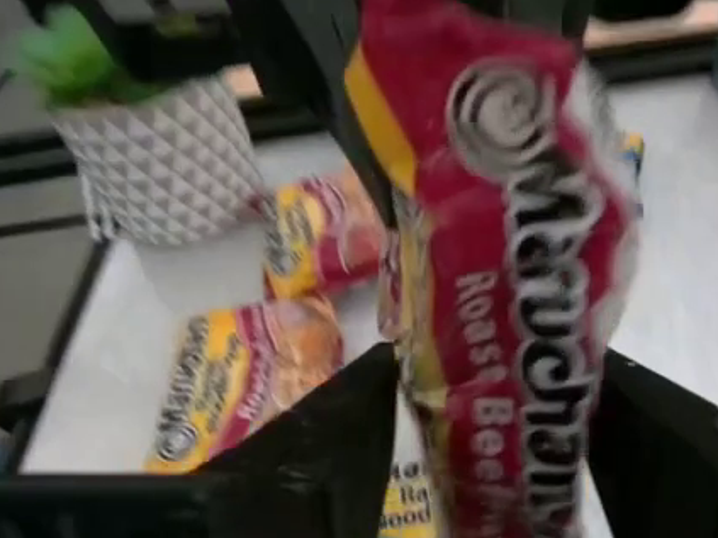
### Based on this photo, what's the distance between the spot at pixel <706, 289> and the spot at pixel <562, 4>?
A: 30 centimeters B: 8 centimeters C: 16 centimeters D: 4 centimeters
A: 30 centimeters

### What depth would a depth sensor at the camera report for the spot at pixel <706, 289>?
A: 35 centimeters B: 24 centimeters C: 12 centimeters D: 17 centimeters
A: 35 centimeters

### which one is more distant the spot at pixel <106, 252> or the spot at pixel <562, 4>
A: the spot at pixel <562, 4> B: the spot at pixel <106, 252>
B: the spot at pixel <106, 252>

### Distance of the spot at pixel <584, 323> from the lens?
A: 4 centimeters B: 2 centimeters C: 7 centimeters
C: 7 centimeters

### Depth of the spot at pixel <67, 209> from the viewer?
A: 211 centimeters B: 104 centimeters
A: 211 centimeters

